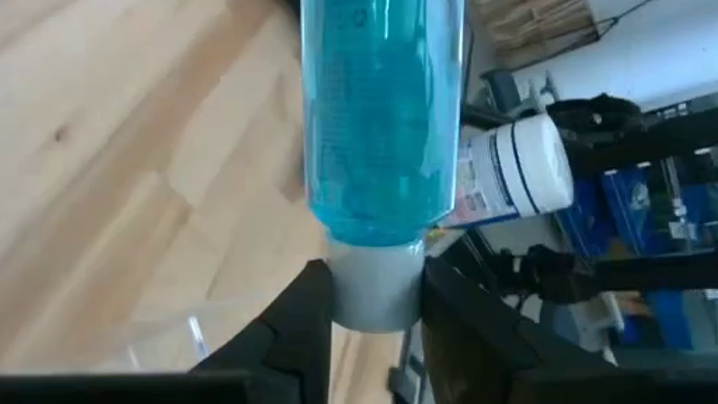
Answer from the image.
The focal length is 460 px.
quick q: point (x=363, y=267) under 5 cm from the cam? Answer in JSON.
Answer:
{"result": false}
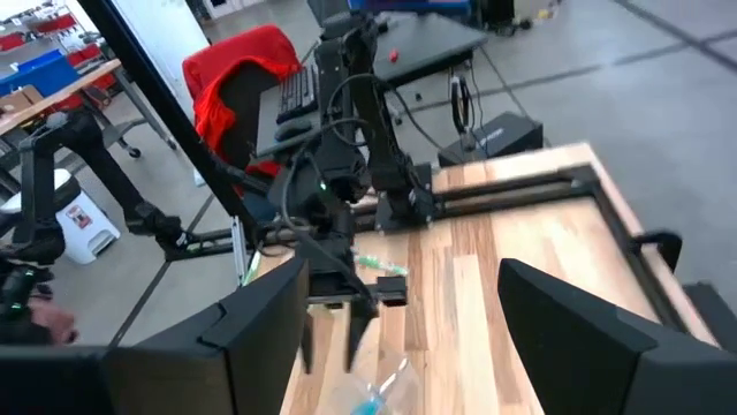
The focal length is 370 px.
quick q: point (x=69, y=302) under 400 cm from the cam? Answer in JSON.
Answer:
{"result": true}
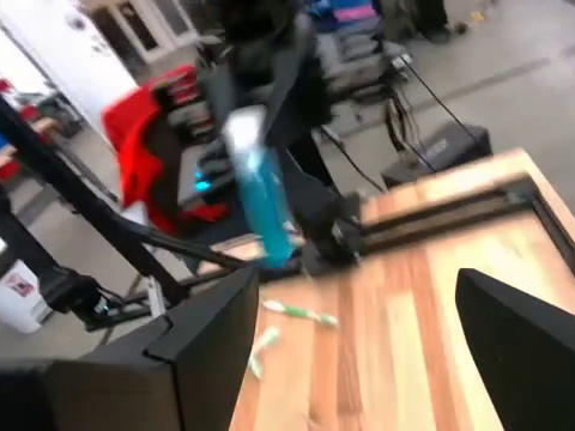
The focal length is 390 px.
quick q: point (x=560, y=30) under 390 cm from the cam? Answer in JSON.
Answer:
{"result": true}
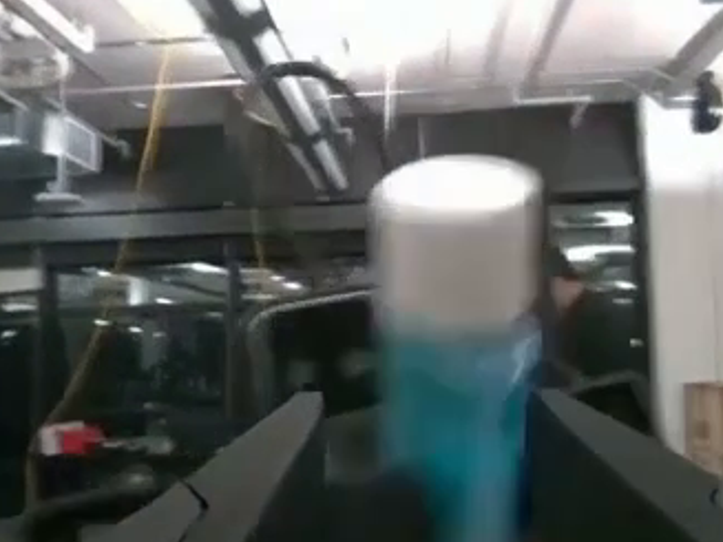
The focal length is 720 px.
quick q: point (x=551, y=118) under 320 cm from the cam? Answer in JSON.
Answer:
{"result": false}
